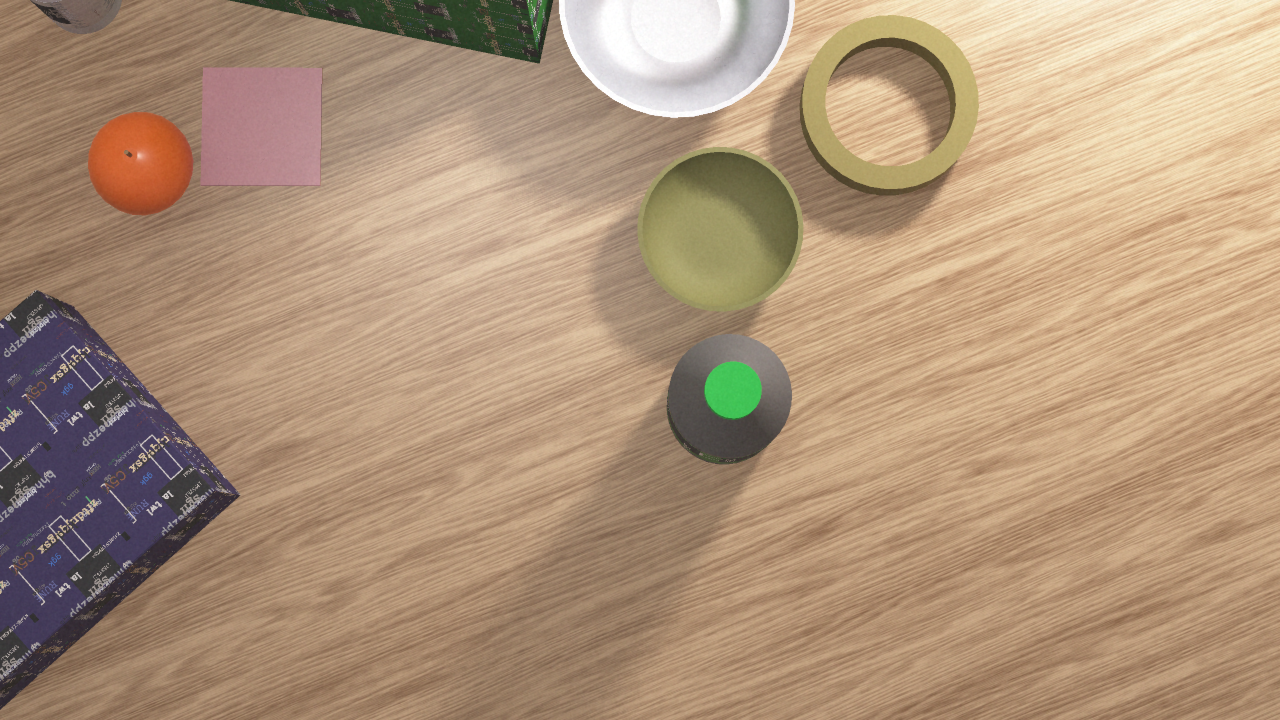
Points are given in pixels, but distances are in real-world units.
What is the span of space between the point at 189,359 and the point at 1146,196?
1.875ft

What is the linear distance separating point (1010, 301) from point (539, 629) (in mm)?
336

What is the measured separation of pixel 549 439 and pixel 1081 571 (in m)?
0.32

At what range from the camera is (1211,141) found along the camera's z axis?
1.35 metres

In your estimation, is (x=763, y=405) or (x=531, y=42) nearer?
(x=763, y=405)

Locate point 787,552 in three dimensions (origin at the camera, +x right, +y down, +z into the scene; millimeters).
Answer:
(86, 112, 1329)

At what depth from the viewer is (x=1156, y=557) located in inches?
52.31

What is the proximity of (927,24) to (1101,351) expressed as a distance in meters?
0.22

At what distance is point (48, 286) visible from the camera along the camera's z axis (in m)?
1.34

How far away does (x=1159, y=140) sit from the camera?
135.0cm

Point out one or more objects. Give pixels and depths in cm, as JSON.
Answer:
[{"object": "tile", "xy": [261, 127], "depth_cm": 134.9}]

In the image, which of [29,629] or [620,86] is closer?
[29,629]

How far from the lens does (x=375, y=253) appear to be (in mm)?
1345

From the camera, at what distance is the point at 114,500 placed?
1247 millimetres

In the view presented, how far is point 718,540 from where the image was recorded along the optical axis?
1330 mm

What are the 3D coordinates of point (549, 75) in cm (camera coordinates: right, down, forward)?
(-5.4, -16.9, 135.4)

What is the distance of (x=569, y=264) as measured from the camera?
1.34m
